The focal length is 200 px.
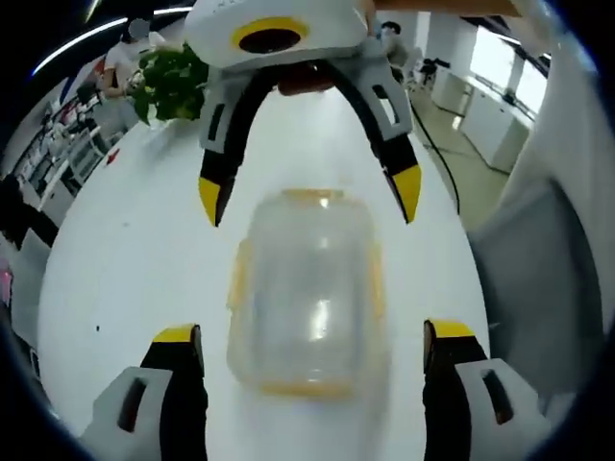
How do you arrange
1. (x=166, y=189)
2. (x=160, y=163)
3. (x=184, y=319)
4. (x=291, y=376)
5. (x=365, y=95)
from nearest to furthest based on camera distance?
(x=365, y=95), (x=291, y=376), (x=184, y=319), (x=166, y=189), (x=160, y=163)

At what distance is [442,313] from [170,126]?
0.86 meters

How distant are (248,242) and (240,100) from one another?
7.21 inches

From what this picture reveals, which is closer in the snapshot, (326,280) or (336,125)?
(326,280)

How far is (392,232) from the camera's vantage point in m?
0.26

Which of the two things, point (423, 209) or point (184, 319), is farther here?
point (423, 209)

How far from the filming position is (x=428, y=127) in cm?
204.1

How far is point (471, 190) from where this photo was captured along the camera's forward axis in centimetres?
145.0

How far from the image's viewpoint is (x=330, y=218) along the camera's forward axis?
0.898 ft

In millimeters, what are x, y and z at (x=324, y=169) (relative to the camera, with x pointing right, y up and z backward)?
(19, 104, -331)

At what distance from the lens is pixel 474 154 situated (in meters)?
1.79

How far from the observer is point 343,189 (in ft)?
1.00

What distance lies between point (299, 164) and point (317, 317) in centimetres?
24.9

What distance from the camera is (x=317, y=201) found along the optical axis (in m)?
0.29

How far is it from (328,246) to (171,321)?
22.6 centimetres

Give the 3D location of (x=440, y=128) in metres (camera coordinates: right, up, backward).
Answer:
(1.701, 1.374, -2.069)

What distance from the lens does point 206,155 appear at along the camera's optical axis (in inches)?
5.12

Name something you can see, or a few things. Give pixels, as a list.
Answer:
- white counter [125,259]
- leafy green plant [171,82]
